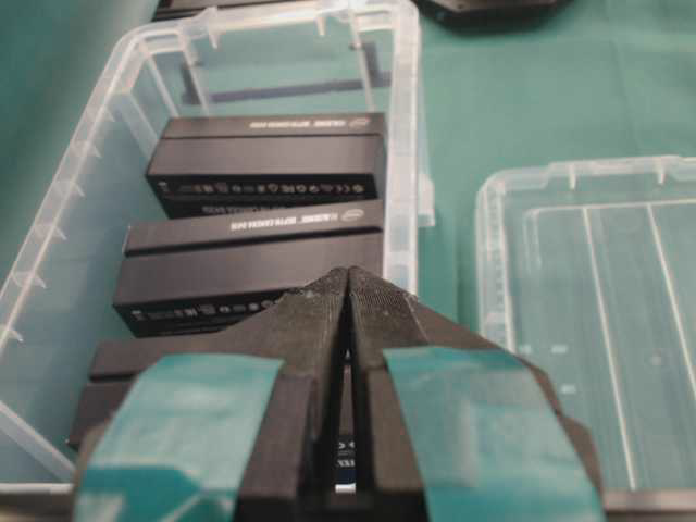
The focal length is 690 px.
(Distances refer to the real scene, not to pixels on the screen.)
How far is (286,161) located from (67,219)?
126mm

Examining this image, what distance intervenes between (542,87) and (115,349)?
419 millimetres

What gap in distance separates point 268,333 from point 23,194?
21.82 inches

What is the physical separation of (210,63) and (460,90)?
0.245 m

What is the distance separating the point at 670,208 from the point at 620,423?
17.4 cm

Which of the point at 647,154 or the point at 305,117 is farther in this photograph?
the point at 647,154

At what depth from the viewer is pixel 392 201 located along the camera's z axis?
1.038 ft

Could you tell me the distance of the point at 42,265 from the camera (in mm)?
340

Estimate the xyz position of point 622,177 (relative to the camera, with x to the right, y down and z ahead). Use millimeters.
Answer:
(209, -57, 503)

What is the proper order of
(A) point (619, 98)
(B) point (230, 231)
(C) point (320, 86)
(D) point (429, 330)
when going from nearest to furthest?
(D) point (429, 330), (B) point (230, 231), (C) point (320, 86), (A) point (619, 98)

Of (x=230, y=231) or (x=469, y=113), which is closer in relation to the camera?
(x=230, y=231)

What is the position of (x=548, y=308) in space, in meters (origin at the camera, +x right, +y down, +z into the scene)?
(0.138, 0.034, 0.449)

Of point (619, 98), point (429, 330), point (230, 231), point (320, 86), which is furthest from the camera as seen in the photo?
point (619, 98)

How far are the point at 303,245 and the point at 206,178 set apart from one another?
3.48 inches

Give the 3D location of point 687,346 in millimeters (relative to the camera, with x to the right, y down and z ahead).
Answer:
(212, 54, 414)

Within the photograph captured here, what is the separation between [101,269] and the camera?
0.389 m

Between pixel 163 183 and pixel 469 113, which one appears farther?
pixel 469 113

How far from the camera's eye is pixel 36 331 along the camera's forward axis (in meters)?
0.334

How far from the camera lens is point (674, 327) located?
424 mm

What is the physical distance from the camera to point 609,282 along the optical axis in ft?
1.486

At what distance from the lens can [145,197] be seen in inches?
17.31

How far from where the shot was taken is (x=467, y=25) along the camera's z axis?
666 mm

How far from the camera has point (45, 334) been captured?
34.1 cm
